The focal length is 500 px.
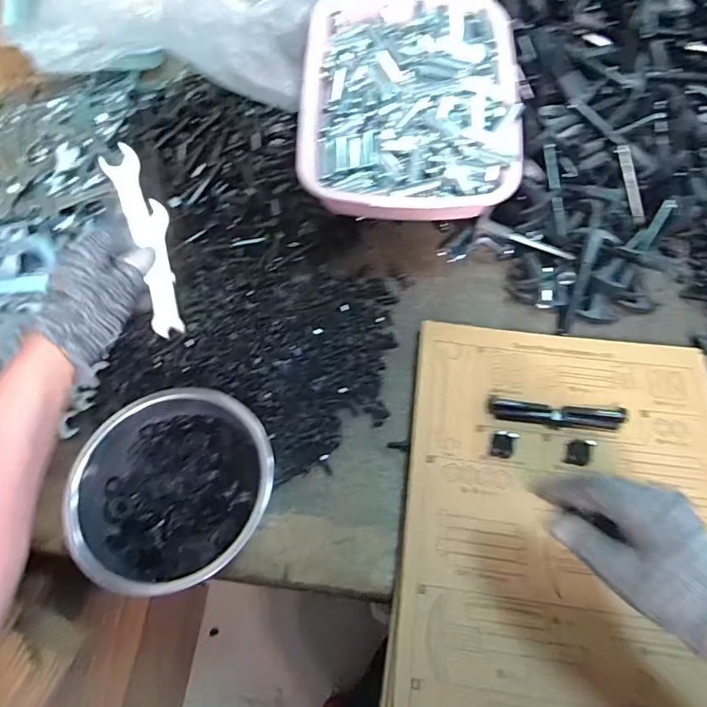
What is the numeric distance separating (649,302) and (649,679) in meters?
0.38

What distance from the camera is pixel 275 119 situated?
2.099ft

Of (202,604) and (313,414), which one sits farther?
(202,604)

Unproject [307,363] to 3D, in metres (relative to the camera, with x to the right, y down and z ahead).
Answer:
(-0.050, 0.011, 0.546)

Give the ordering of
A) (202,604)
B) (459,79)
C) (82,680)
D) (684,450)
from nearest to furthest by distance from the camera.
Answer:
(684,450) < (459,79) < (82,680) < (202,604)

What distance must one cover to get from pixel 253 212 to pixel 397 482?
1.171 ft

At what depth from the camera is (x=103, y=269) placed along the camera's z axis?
0.39 m

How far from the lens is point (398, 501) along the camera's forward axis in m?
0.48

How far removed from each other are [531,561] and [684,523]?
0.16m

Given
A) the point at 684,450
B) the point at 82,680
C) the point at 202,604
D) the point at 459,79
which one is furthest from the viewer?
the point at 202,604

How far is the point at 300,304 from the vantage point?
59.5 centimetres

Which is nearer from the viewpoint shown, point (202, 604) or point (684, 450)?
point (684, 450)

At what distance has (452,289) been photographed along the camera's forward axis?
1.972ft

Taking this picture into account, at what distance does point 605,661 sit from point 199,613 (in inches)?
36.71

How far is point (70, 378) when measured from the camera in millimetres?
368

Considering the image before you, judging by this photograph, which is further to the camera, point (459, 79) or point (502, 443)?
point (459, 79)

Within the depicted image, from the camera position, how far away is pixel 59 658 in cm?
46.1

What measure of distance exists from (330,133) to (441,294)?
232 mm

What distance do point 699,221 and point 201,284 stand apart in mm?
614

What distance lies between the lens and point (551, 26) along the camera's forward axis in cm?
68.0

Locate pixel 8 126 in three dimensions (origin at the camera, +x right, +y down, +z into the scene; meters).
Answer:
(-0.500, -0.330, 0.733)

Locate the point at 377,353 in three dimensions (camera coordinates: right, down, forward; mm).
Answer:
(27, 0, 561)

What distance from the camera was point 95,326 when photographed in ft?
1.21
